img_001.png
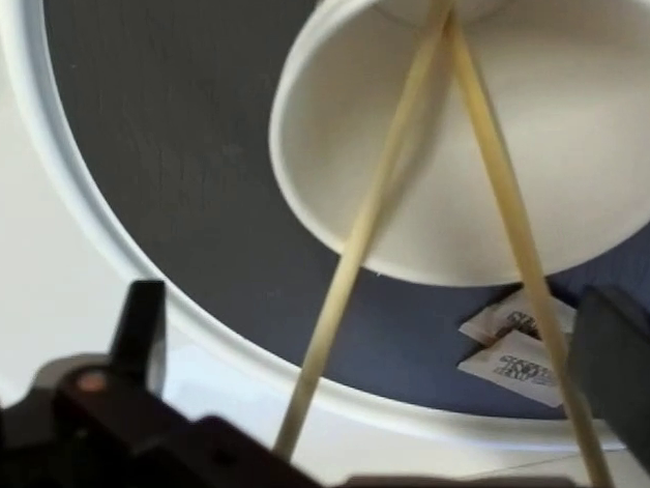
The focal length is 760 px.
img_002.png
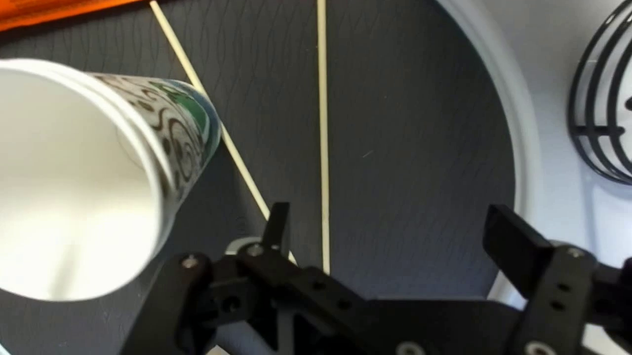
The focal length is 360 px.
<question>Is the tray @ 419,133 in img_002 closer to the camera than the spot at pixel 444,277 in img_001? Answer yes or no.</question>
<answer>No</answer>
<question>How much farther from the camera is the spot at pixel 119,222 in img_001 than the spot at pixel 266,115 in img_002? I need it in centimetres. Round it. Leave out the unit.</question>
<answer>12</answer>
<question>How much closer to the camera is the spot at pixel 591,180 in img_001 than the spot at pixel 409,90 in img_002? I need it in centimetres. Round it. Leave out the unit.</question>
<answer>6</answer>
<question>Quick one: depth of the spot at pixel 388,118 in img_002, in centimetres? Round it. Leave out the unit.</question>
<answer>25</answer>
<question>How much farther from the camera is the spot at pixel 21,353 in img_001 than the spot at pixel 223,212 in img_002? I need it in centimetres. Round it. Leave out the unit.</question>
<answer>22</answer>
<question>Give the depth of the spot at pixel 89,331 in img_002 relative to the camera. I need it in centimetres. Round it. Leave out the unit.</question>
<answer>29</answer>
